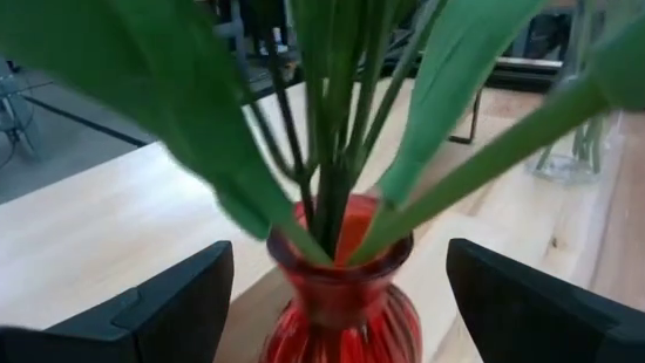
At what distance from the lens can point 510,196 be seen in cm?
30.4

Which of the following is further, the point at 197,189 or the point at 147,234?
the point at 197,189

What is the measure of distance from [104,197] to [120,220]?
0.038 metres

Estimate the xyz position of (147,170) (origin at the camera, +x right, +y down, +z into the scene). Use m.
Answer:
(-0.131, -0.008, 0.279)

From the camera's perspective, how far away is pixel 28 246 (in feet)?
0.665

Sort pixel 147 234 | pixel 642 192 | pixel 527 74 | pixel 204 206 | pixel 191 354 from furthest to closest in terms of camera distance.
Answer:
pixel 527 74 → pixel 642 192 → pixel 204 206 → pixel 147 234 → pixel 191 354

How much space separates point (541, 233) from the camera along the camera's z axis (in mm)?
262

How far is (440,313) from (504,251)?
73mm

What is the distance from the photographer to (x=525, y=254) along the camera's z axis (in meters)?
0.244

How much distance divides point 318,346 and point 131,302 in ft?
0.163

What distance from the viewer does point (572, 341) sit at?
0.209 ft

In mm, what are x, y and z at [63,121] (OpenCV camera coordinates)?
(-2072, -485, 2955)

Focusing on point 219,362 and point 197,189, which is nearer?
point 219,362

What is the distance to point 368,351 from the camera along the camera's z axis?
97 millimetres

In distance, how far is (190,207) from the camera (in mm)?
229

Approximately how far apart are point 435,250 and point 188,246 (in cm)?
15.6

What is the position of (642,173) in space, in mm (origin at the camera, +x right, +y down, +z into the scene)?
(264, -6, 321)

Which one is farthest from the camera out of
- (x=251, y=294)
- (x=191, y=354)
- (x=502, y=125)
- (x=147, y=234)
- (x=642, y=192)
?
(x=502, y=125)

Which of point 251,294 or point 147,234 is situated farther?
point 147,234

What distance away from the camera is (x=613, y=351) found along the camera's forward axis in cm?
5.7

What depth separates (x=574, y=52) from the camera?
29.1cm

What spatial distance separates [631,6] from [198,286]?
12.86 inches

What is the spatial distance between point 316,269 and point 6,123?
3.087 meters
